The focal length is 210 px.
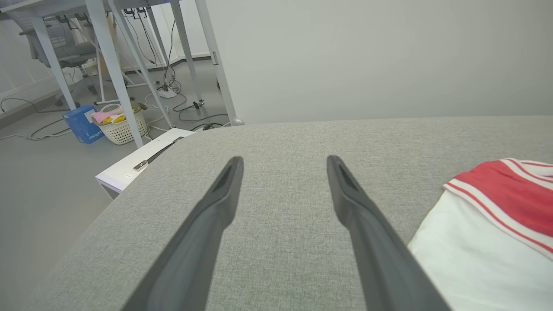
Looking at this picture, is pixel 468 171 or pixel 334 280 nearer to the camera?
pixel 334 280

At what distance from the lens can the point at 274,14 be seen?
1.611 feet

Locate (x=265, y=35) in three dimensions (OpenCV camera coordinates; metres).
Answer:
(-0.028, -0.286, 0.523)

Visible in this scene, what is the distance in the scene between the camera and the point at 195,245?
63 millimetres

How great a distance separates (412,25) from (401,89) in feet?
0.482

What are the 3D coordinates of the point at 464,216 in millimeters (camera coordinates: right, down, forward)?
(170, 61, 184)

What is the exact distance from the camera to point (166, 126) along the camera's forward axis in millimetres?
1291

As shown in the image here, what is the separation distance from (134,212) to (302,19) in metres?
0.505

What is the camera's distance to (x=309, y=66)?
54.6 cm

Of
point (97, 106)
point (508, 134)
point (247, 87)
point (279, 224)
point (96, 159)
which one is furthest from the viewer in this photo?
point (97, 106)

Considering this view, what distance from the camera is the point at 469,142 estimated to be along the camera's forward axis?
271 millimetres

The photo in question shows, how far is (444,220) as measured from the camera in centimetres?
17.9

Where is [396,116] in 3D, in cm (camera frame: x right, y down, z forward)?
(33.1, -8.9, 57.2)

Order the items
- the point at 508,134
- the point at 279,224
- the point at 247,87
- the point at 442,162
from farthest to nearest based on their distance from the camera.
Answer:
the point at 247,87 → the point at 508,134 → the point at 442,162 → the point at 279,224

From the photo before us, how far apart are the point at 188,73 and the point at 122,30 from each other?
1.370 m

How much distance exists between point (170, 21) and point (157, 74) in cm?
66.4

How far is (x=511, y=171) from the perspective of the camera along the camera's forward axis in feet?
0.655

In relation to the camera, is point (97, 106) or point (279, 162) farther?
point (97, 106)

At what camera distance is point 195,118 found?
1363mm

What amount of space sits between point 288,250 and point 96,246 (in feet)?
0.722

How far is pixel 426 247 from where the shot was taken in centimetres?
16.7

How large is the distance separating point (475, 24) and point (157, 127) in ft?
4.775

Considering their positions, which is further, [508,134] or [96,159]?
[96,159]
